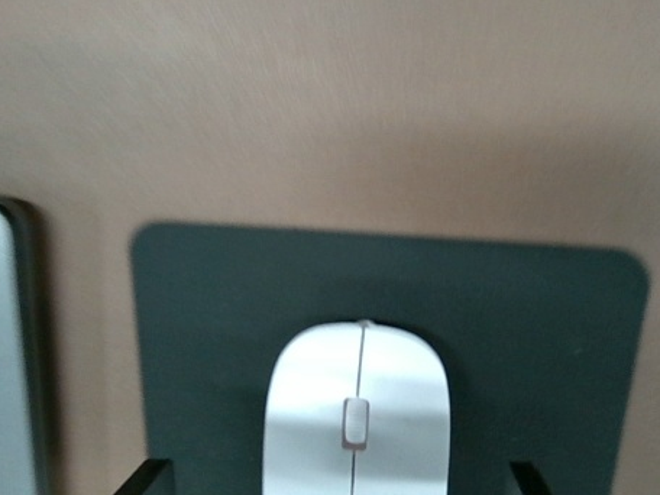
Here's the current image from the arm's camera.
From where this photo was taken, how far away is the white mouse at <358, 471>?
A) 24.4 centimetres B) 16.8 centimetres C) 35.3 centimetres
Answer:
B
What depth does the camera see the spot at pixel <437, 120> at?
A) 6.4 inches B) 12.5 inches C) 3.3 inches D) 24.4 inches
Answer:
A
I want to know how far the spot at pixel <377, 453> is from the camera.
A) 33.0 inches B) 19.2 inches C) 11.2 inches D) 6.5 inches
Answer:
D
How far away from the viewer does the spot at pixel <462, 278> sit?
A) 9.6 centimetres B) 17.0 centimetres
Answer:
B
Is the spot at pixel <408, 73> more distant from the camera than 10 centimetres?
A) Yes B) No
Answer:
A
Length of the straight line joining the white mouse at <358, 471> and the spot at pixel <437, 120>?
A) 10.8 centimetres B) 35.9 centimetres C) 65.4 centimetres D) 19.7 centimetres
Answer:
A
